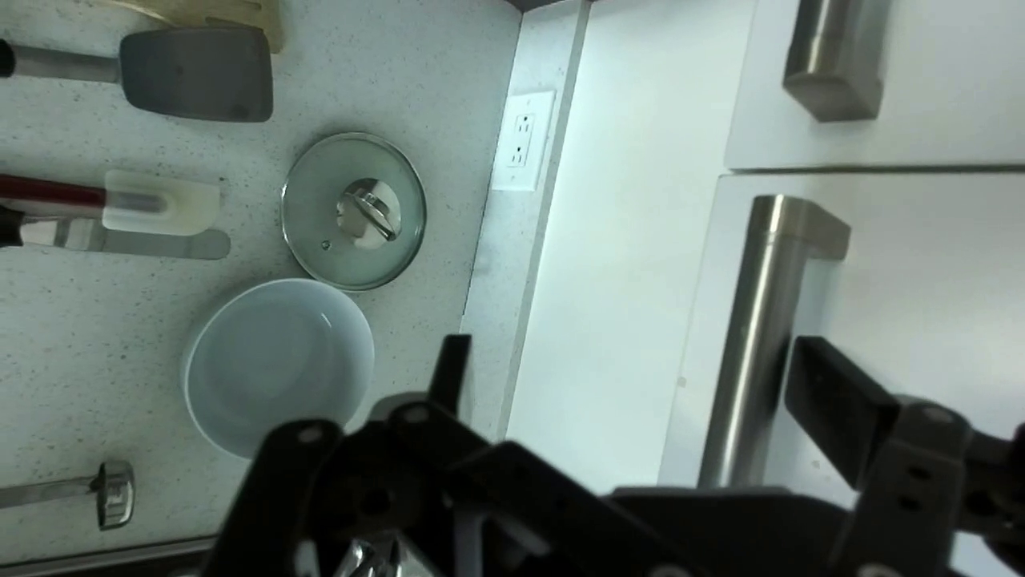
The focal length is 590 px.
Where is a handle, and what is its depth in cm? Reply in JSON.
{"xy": [830, 77], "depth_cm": 15.1}
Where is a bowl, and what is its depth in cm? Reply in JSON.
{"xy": [279, 349], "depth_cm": 59.7}
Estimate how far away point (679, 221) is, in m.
0.583
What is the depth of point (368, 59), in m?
0.631
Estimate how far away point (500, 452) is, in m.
0.095
